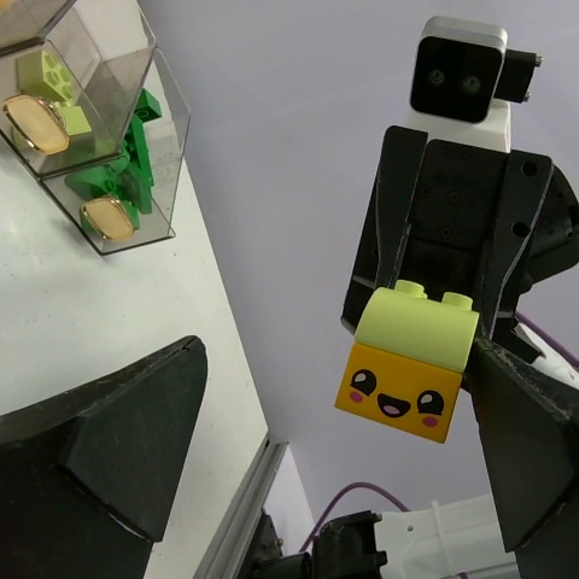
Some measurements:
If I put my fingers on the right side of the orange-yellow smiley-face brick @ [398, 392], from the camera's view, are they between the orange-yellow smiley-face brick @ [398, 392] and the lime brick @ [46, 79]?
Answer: no
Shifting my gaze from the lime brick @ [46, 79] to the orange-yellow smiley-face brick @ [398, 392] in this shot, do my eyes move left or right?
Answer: right
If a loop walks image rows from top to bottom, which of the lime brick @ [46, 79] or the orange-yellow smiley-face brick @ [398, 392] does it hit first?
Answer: the lime brick
